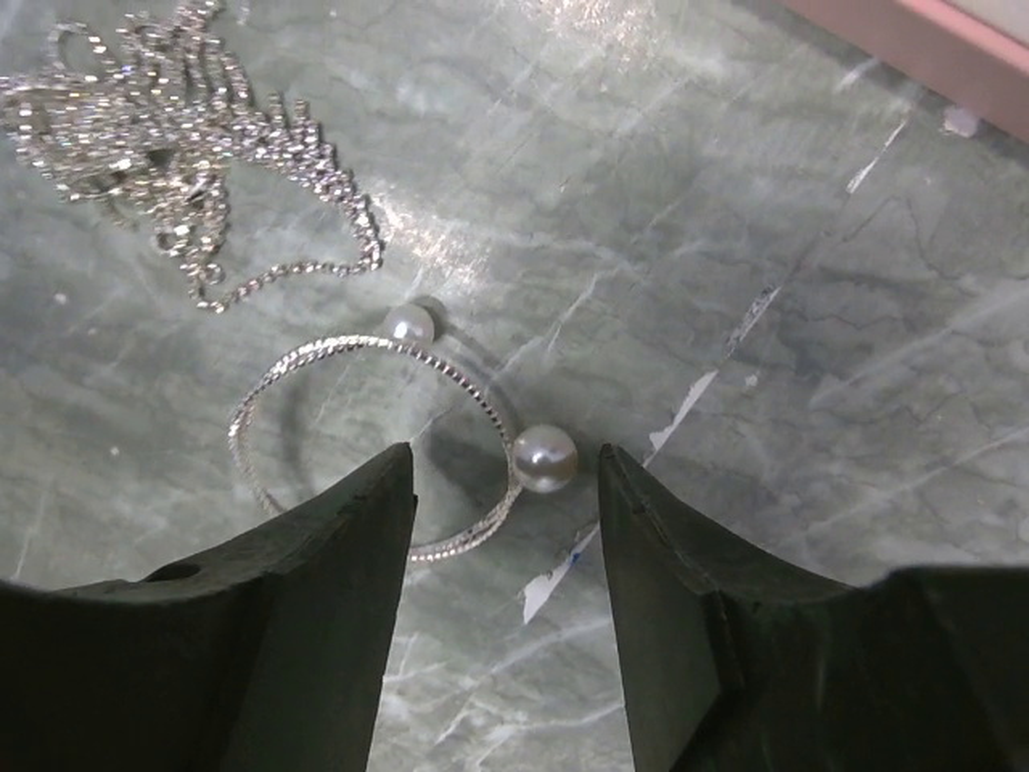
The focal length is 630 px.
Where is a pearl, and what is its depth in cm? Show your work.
Location: (544, 451)
Endpoints: (545, 425), (545, 492)
Span in the image = 492 - 425 = 67 px
True span ≈ 1.6 cm
Depth = focal length * true span / span in the image = 630 * 1.6 / 67 = 15.0 cm
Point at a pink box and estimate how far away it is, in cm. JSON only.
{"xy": [941, 47], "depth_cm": 9.5}
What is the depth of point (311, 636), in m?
0.079
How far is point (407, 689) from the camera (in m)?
0.191
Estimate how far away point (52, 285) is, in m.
0.163
